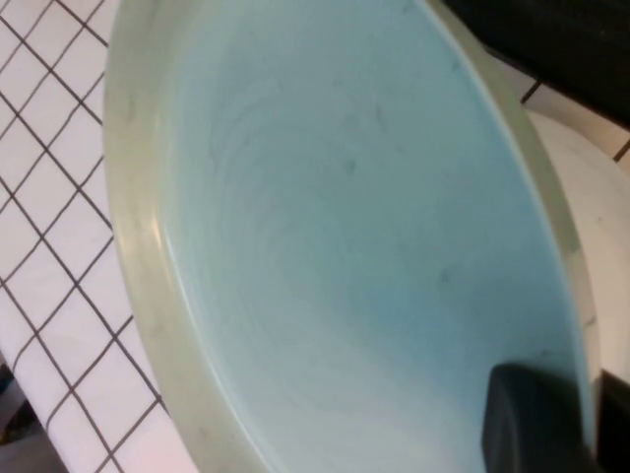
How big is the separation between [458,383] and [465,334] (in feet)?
0.045

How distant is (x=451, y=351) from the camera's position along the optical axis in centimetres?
13.4

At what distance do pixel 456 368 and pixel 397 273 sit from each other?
0.99 inches

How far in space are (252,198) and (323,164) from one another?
0.037 meters

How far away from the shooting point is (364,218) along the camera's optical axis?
0.145 meters

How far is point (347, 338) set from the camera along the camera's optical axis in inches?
6.50

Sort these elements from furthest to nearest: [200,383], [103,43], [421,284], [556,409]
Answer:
[103,43] → [200,383] → [421,284] → [556,409]

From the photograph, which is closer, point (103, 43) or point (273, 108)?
point (273, 108)

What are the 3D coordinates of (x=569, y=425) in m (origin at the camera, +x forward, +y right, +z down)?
(0.090, 0.039, 0.027)

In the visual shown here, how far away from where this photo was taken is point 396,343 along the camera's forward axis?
0.488ft

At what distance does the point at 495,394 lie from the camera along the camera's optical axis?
0.110 metres

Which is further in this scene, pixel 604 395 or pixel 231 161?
pixel 231 161

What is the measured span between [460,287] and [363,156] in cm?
3.7

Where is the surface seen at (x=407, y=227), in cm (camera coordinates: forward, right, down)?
(13.4, 2.3, -0.4)

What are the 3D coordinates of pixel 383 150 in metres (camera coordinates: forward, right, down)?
(0.133, 0.017, -0.021)

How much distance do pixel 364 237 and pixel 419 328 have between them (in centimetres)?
2.6

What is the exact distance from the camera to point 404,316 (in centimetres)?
14.4

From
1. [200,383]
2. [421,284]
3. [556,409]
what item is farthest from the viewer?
[200,383]

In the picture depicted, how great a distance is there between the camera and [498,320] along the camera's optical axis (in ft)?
0.394

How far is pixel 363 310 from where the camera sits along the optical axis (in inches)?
6.15

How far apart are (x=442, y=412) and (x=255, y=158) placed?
0.086 meters

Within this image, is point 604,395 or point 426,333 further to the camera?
point 426,333

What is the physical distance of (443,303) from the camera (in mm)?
132
